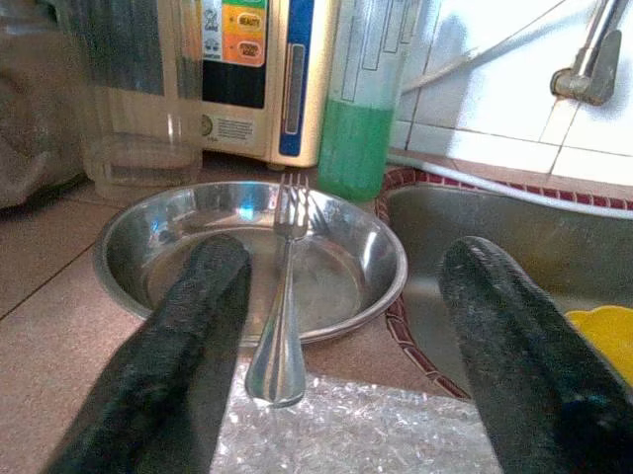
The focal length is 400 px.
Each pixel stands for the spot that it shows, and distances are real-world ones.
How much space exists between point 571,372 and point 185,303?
64mm

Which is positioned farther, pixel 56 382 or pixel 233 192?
pixel 233 192

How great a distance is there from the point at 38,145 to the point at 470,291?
0.275 metres

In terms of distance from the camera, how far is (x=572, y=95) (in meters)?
0.431

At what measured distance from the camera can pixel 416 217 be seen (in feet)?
1.448

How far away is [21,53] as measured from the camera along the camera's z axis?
0.224 m

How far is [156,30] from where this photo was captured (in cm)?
25.7

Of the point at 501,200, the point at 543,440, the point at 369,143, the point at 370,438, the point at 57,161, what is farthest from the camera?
the point at 501,200

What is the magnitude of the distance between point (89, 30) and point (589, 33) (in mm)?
467

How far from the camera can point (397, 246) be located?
8.96 inches

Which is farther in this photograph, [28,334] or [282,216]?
[282,216]

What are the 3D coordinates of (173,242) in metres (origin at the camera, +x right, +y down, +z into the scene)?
(-0.086, 0.002, 0.232)

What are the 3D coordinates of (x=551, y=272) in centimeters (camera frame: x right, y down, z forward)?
(27.6, 4.0, 47.2)

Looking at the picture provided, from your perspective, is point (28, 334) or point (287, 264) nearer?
point (28, 334)

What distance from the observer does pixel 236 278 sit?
8.5 centimetres

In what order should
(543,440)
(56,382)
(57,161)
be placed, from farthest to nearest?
1. (57,161)
2. (56,382)
3. (543,440)

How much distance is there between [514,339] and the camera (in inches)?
2.72

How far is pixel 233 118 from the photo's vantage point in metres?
0.331

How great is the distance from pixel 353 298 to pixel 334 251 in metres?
0.041

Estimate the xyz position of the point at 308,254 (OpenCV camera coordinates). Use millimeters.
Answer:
(-8, 10, 259)

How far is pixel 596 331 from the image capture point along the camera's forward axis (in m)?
0.402

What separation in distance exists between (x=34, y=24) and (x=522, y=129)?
19.19 inches

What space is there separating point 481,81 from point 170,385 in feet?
1.640
